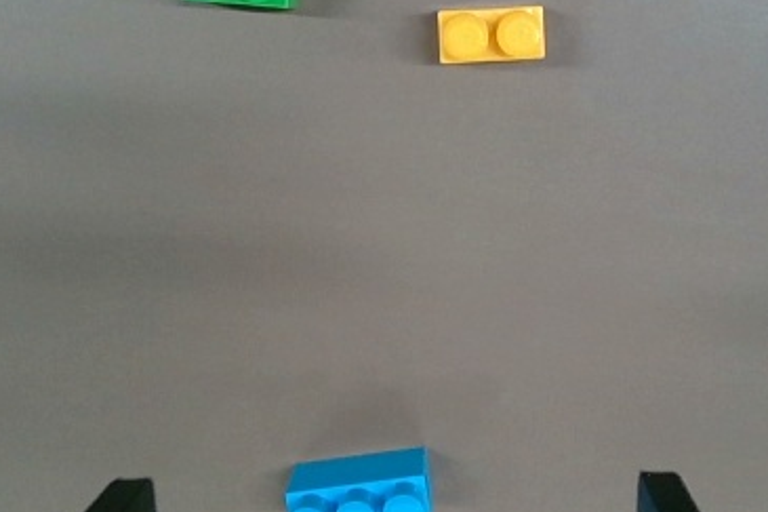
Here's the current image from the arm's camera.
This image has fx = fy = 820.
- Give the true size of the yellow block near [472, 34] along its longest axis. Use m. Answer in JSON.
- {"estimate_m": 0.060}
- To grasp the yellow block near [472, 34], what opening width is needed (m)? Answer in JSON.
- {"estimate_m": 0.030}
- Report the depth value at the yellow block near [472, 34]. Use m. Answer in JSON.
- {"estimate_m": 0.480}
